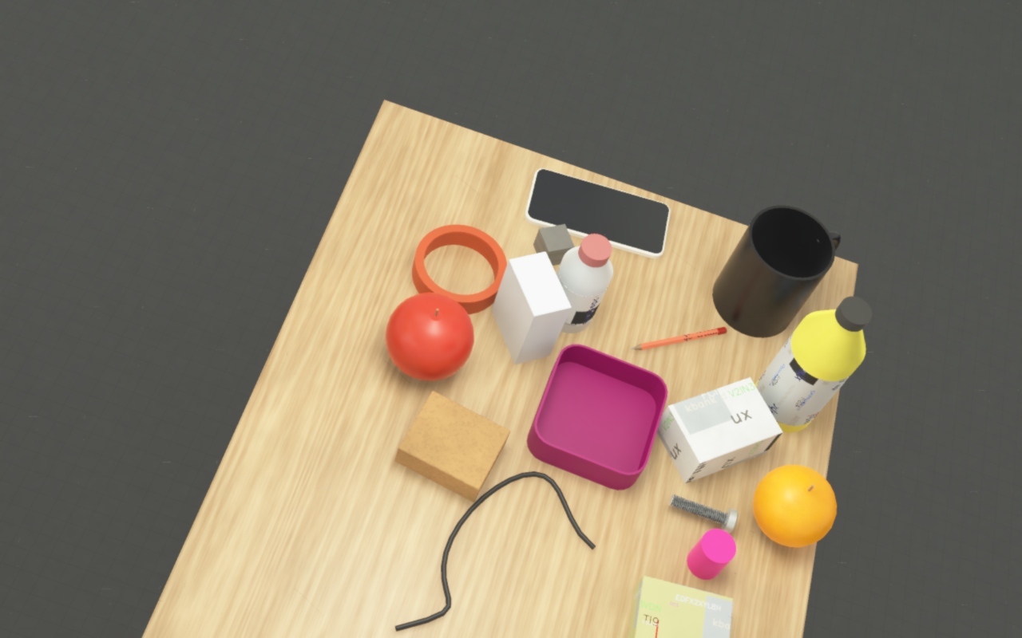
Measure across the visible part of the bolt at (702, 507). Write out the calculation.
Physical span ≈ 6.4 cm
Edge pixels: (673, 493), (735, 523)
Span in pixels = sqrt((735 - 673)^2 + (523 - 493)^2) = 69 px
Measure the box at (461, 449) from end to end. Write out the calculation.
Physical span ≈ 8.3 cm
Edge pixels: (412, 424), (492, 466)
Span in pixels = sqrt((492 - 412)^2 + (466 - 424)^2) = 90 px
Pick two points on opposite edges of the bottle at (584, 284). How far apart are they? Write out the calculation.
Physical span ≈ 5.0 cm
Edge pixels: (556, 273), (604, 293)
Span in pixels = sqrt((604 - 556)^2 + (293 - 273)^2) = 52 px
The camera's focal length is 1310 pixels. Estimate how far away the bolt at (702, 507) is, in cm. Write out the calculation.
Depth = focal length * physical span / span in pixels = 1310 * 6.4 / 69 = 121.5 cm
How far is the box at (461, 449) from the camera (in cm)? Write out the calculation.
Depth = focal length * physical span / span in pixels = 1310 * 8.3 / 90 = 120.8 cm
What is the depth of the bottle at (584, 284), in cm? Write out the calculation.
Depth = focal length * physical span / span in pixels = 1310 * 5.0 / 52 = 126.0 cm
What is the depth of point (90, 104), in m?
2.45
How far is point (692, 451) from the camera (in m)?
1.23
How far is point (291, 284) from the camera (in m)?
2.33
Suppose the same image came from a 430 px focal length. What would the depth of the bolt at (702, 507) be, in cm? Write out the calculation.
Depth = focal length * physical span / span in pixels = 430 * 6.4 / 69 = 39.9 cm
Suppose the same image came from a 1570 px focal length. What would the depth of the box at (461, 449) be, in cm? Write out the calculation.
Depth = focal length * physical span / span in pixels = 1570 * 8.3 / 90 = 144.8 cm
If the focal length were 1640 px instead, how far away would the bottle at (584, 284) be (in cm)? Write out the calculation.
Depth = focal length * physical span / span in pixels = 1640 * 5.0 / 52 = 157.7 cm
